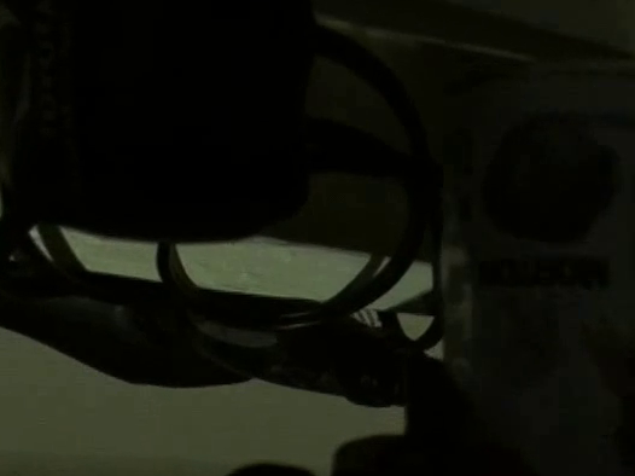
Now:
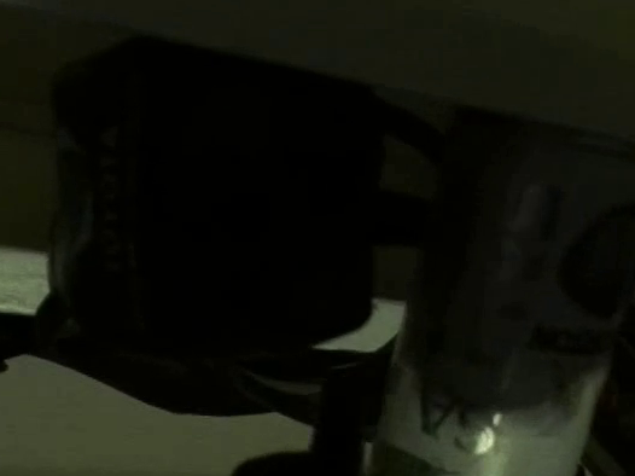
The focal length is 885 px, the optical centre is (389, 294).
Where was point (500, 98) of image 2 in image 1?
out of view
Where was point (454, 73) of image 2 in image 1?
out of view
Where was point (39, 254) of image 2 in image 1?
out of view
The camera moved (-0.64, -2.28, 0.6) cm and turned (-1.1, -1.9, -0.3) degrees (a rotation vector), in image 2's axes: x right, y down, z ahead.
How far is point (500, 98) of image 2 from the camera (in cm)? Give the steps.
In image 1: out of view, so can't triangulate
Depth ≈ 13.2 cm
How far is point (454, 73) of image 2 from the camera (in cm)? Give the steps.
In image 1: out of view, so can't triangulate
Depth ≈ 12.8 cm
